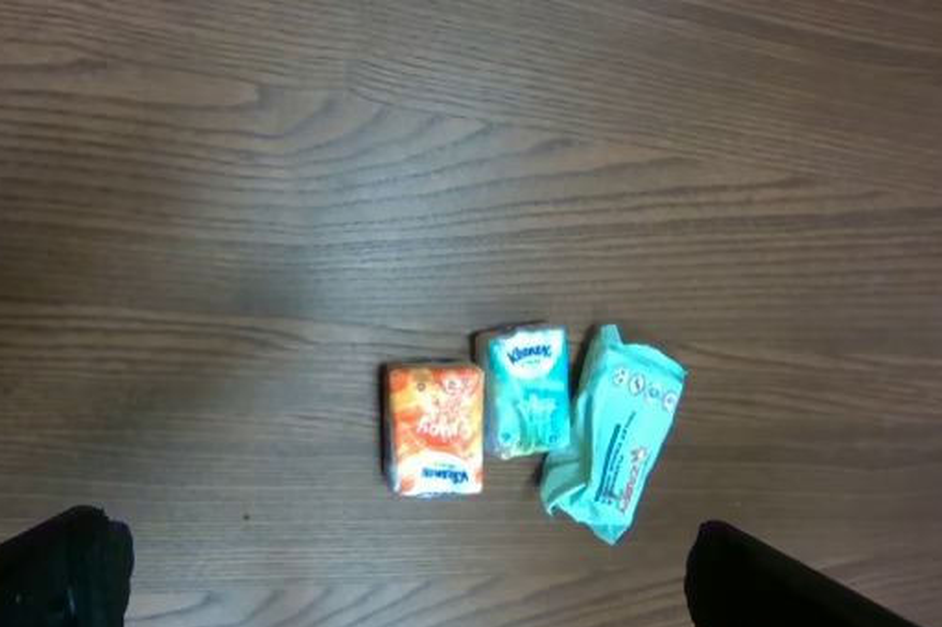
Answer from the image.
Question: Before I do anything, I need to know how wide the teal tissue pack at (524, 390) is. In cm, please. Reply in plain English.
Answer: The span of the teal tissue pack at (524, 390) from edge to edge is 5.0cm.

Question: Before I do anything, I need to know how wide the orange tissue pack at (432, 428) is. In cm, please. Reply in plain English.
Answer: The span of the orange tissue pack at (432, 428) from edge to edge is 5.4cm.

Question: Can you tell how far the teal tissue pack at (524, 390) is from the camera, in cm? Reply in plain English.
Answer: The teal tissue pack at (524, 390) appears at a camera distance of 34.2cm.

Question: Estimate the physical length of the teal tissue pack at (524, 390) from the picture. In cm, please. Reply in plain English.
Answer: Tip to tip, the teal tissue pack at (524, 390) measures about 7.8cm.

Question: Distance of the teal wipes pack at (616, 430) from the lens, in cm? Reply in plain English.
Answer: In camera coordinates, the teal wipes pack at (616, 430) has a depth of 36.9cm.

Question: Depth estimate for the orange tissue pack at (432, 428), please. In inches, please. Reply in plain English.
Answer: The depth of the orange tissue pack at (432, 428) is 13.0in.

